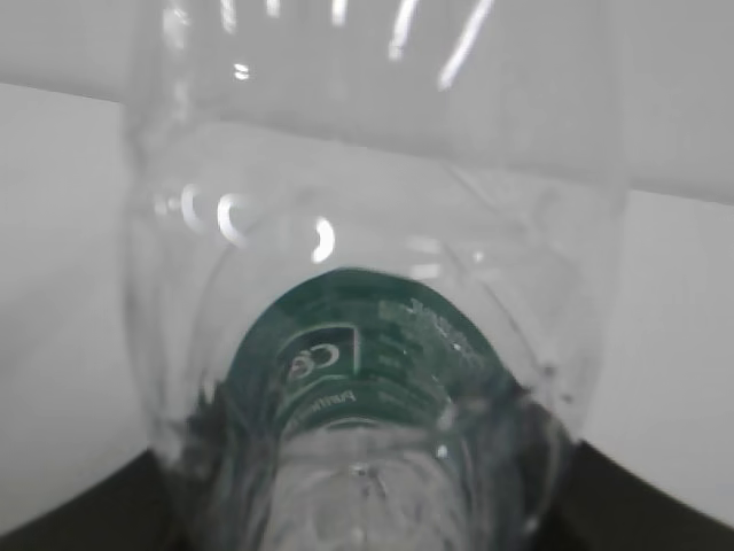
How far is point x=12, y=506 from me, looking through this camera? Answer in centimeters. 20.3 cm
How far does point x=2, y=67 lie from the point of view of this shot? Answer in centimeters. 55.7 cm
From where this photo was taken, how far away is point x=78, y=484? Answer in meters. 0.210 m
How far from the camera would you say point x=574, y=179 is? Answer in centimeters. 41.4 cm
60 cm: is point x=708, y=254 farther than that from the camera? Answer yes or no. No
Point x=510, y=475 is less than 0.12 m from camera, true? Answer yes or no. Yes
